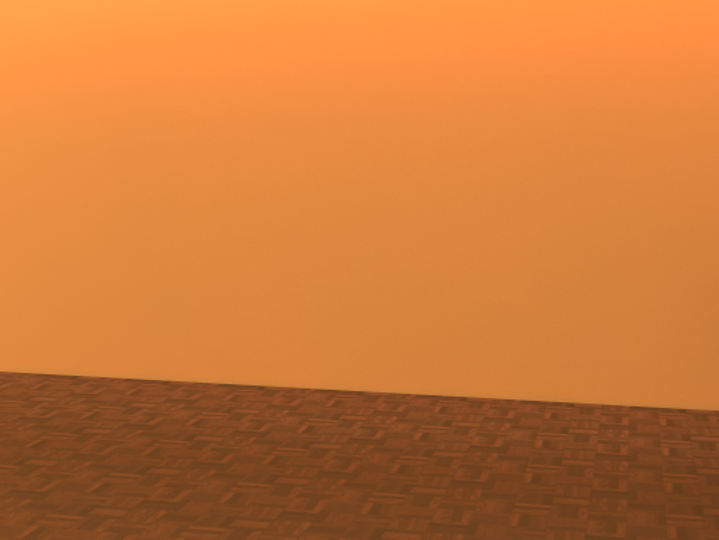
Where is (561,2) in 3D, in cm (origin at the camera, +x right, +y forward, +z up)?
(78, 475, 104)

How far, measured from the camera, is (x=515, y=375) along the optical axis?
495cm

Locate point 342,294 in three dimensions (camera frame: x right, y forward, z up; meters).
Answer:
(-0.07, 5.07, -0.10)

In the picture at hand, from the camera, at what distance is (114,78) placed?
17.0 ft

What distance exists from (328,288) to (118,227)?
954 mm

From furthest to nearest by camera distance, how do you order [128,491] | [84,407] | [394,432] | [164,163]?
[164,163] → [84,407] → [394,432] → [128,491]

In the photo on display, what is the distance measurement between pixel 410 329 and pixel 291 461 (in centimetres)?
113

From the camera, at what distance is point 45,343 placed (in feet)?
17.7

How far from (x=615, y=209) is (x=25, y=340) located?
2.59 m

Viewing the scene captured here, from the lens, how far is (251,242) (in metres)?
5.13

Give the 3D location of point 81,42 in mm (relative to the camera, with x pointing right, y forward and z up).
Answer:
(-1190, 5196, 971)

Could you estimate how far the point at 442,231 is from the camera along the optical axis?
16.2ft

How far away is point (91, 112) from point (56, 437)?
5.07 ft

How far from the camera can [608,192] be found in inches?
189

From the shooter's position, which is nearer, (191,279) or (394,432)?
(394,432)

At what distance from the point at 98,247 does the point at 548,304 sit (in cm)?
192

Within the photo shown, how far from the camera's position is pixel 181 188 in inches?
204

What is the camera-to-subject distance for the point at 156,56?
5129mm

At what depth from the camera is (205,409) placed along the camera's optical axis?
15.6 ft

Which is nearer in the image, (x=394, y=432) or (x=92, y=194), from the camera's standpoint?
(x=394, y=432)

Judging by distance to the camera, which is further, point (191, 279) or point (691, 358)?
point (191, 279)

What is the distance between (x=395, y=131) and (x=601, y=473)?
1678 mm

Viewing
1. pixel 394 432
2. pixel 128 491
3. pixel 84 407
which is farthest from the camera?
pixel 84 407
